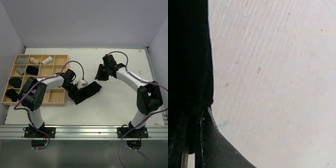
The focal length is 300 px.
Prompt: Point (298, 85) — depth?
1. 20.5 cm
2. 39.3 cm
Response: 1

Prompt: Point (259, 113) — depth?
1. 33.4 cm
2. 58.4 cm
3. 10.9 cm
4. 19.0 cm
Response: 4

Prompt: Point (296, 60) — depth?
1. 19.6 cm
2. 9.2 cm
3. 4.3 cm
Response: 1

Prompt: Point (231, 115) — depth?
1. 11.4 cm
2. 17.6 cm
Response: 2

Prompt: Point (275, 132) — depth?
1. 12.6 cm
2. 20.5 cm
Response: 2

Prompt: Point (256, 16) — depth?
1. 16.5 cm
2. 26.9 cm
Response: 1

